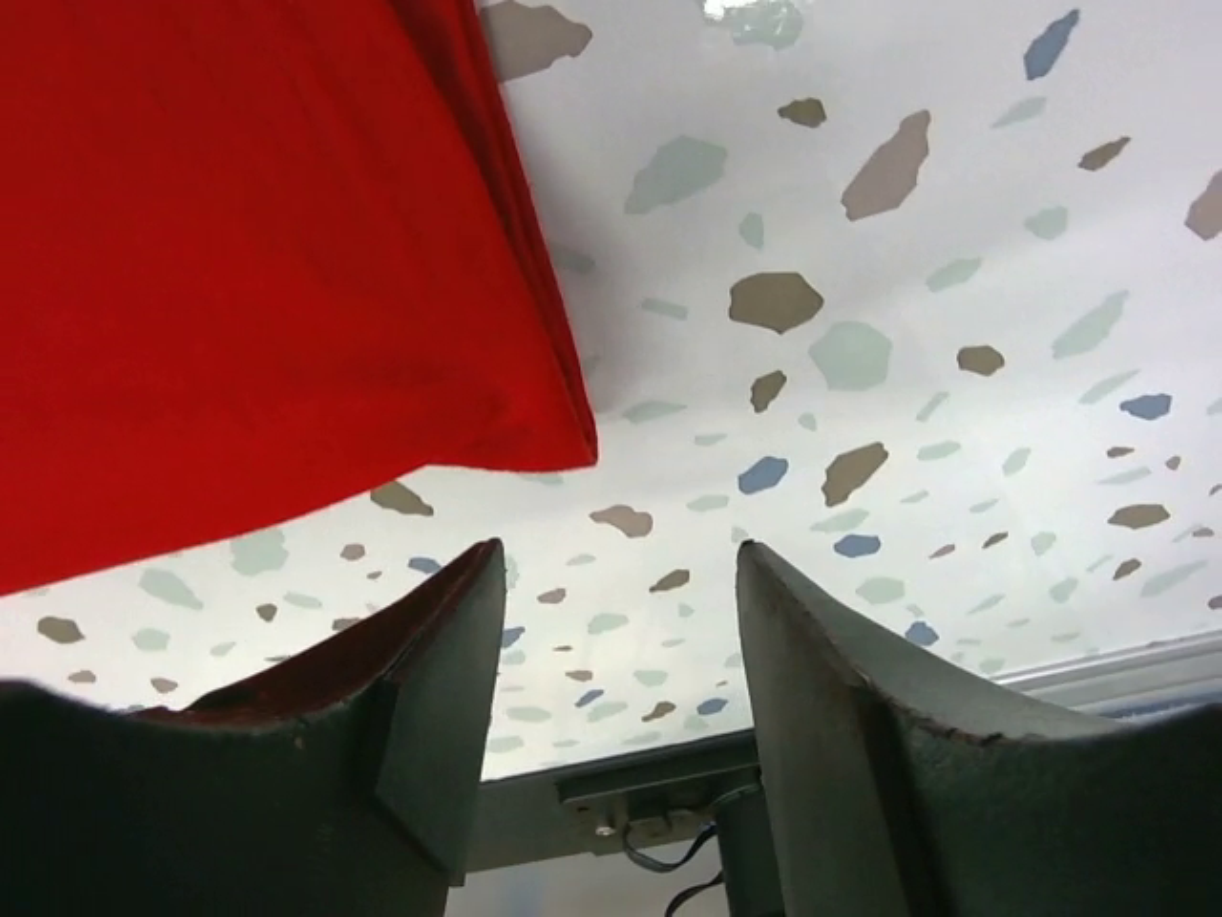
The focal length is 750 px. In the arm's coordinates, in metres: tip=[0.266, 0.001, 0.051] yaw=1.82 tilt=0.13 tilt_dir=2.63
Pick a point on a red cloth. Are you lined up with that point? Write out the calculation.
Red cloth: pixel (277, 285)
Spot straight below the gripper: (602, 406)
Offset right in the image ≈ -0.063 m
Offset up in the image ≈ 0.041 m
Image right, in the arm's axes = (cos(yaw), sin(yaw)) = (cos(1.82), sin(1.82)) = (-0.247, 0.969)
Image up, in the arm's axes = (-sin(yaw), cos(yaw)) = (-0.969, -0.247)
Move = offset right × image right + offset up × image up = -0.063 × (-0.247, 0.969) + 0.041 × (-0.969, -0.247) = (-0.024, -0.071) m
Goal = tip + move = (0.266, 0.001) + (-0.024, -0.071) = (0.242, -0.070) m
Length of the move = √((-0.024)² + (-0.071)²) = 0.075 m
Lined up (within 0.02 m)? 0.075 ≥ 0.02, so no
